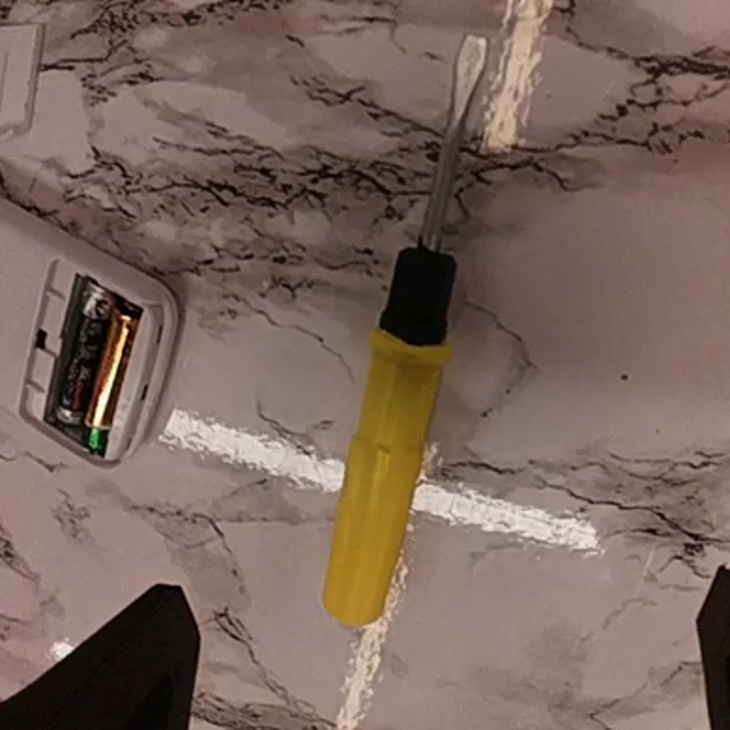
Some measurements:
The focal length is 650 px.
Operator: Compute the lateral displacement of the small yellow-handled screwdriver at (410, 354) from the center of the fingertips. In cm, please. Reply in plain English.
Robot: The lateral shift required before the jaws line up with the small yellow-handled screwdriver at (410, 354) is 0.8 centimetres to the left.
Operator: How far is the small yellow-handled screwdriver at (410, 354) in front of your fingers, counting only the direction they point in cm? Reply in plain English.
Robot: Moving straight along its axis, the tool tip reaches the level of the small yellow-handled screwdriver at (410, 354) after 5.6 centimetres.
